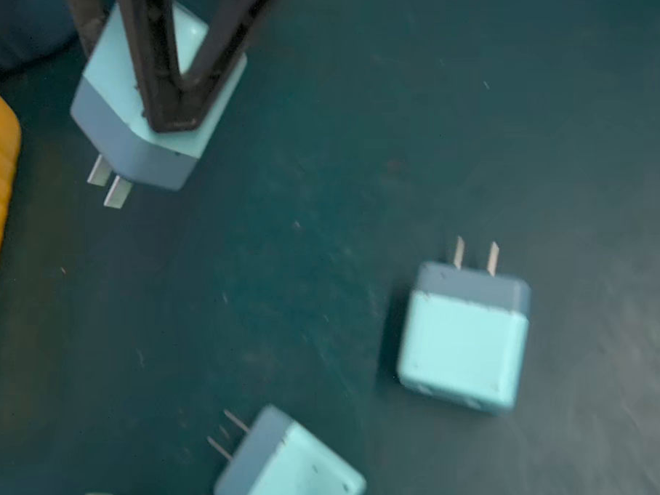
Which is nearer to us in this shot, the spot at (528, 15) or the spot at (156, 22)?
spot at (156, 22)
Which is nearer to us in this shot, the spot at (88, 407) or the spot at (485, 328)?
spot at (485, 328)
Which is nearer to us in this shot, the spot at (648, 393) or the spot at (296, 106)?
spot at (648, 393)
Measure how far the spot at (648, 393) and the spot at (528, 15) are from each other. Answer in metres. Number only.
0.173
